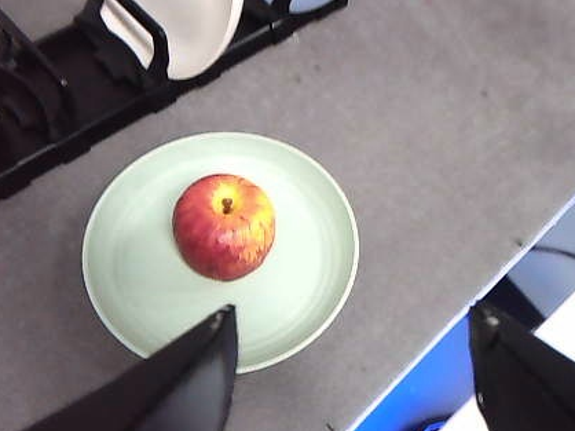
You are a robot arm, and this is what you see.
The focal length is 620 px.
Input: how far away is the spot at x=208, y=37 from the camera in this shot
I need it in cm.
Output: 51.3 cm
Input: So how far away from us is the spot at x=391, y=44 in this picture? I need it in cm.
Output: 61.6 cm
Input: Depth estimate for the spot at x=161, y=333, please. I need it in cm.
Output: 45.9 cm
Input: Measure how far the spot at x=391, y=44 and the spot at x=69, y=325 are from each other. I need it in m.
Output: 0.388 m
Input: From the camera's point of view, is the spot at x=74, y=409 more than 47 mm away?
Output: yes
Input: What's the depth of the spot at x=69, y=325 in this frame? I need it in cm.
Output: 46.9 cm
